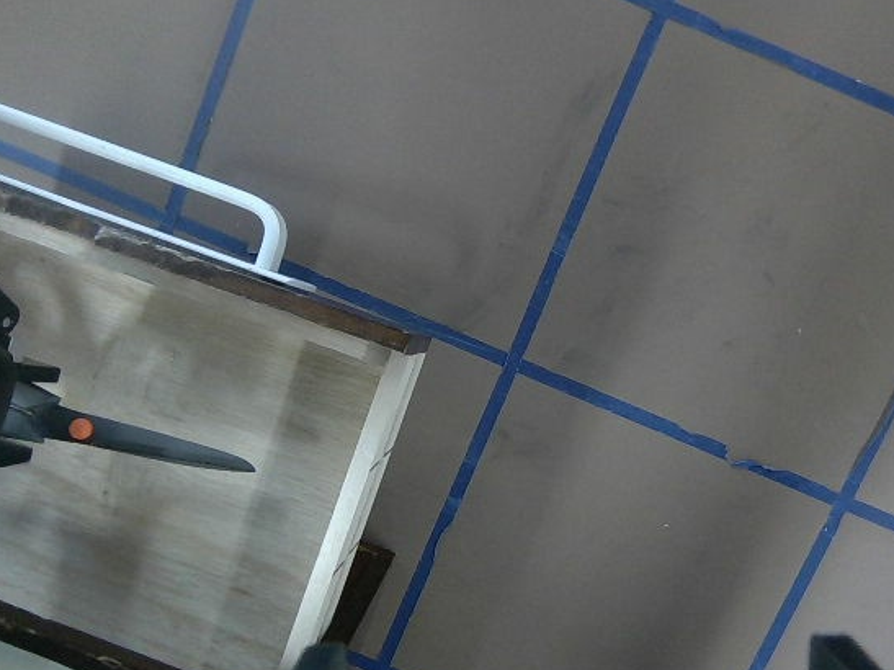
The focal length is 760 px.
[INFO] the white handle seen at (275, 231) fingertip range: 0.262 metres
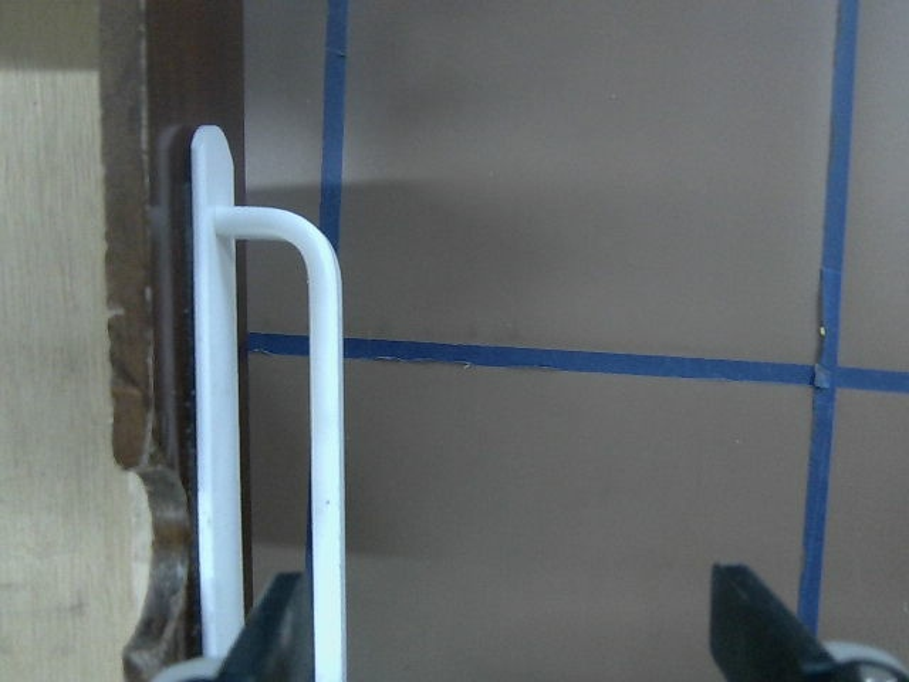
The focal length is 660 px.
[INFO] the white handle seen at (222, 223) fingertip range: 0.114 metres
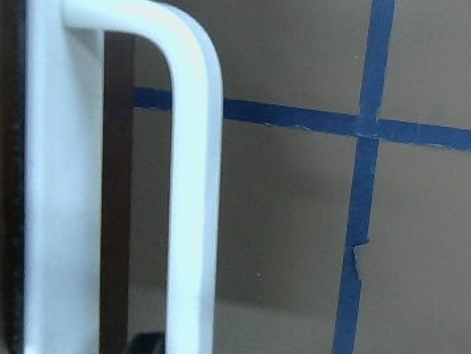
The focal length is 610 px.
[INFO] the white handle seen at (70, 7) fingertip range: 0.108 metres
